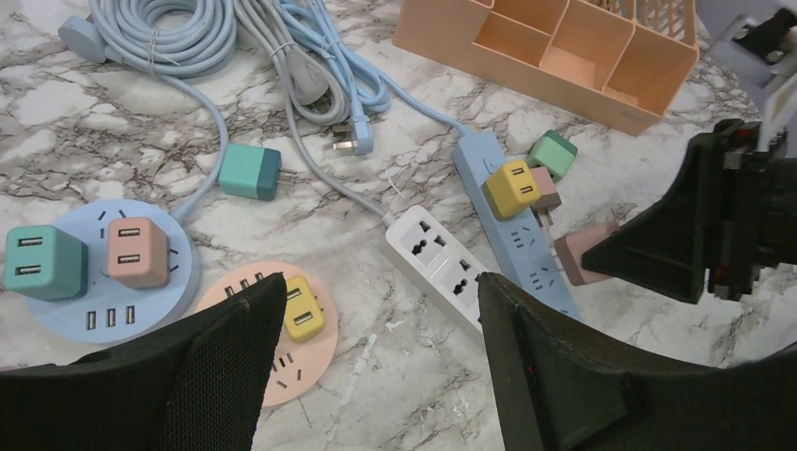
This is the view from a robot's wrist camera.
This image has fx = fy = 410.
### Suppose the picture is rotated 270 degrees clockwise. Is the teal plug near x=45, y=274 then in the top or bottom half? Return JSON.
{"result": "bottom"}

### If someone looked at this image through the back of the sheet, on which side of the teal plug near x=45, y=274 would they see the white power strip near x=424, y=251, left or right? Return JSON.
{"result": "left"}

